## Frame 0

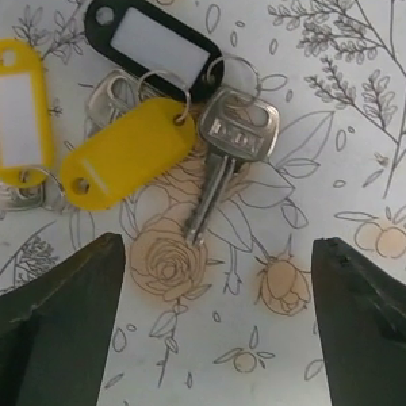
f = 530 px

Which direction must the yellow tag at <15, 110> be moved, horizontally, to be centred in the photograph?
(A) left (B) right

(B)

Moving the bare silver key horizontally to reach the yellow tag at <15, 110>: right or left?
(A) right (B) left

(B)

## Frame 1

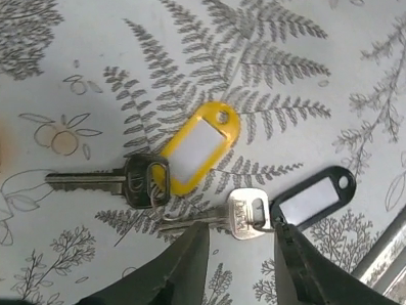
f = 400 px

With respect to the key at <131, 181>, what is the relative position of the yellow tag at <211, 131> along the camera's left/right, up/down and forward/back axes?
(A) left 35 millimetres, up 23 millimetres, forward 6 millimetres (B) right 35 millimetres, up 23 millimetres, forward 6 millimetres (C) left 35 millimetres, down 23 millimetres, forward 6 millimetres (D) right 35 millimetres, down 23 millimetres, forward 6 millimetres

(B)

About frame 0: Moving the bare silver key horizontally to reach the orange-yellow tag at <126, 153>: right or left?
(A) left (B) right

(A)

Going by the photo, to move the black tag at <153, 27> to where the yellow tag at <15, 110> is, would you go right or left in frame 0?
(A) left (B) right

(A)

